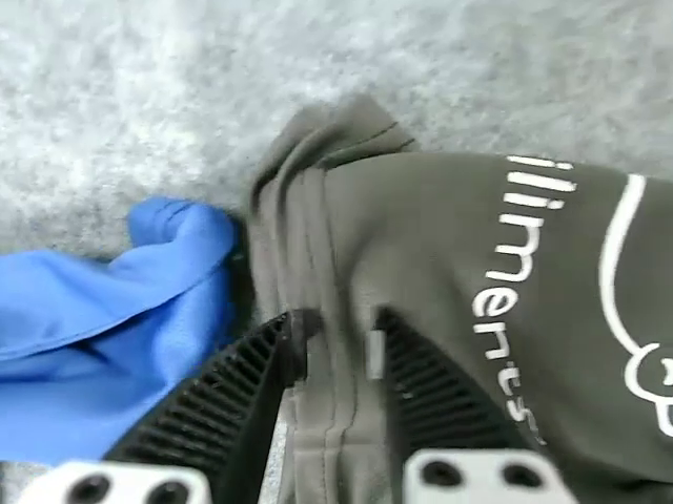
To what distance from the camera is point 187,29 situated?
0.130 m

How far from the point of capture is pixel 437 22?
129mm

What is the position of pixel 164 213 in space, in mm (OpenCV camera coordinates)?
(-44, -9, 134)

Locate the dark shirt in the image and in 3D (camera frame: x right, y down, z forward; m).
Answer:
(451, 242), at (0.036, -0.001, 0.135)

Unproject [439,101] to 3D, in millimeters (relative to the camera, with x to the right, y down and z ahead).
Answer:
(33, -41, 136)

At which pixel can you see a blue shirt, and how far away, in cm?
(104, 315), 12.6 cm

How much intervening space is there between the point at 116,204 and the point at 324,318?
0.073 meters

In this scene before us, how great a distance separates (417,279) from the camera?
0.447 ft

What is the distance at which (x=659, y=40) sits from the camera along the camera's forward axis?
0.130 m

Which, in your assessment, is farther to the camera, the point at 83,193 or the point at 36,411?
the point at 83,193

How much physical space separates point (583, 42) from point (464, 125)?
3.7 cm

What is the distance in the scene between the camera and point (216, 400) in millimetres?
94

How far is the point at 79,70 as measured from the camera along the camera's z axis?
135mm

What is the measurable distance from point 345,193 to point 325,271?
22 millimetres

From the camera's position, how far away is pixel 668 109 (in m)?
0.136

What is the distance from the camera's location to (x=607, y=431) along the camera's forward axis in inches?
5.83

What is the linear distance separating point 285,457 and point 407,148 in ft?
0.360
